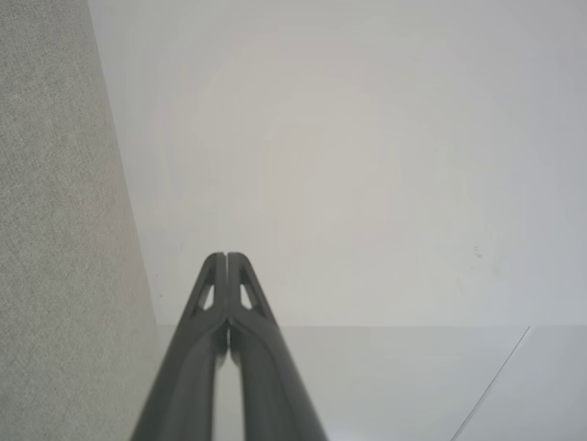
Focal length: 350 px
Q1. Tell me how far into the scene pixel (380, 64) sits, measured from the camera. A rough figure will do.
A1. Approx. 443 millimetres.

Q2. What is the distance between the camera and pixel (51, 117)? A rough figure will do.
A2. Approx. 212 millimetres.

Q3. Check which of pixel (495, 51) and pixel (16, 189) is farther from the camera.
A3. Pixel (495, 51).

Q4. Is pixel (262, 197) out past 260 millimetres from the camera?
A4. Yep.

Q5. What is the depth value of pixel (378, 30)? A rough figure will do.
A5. Approx. 419 millimetres.

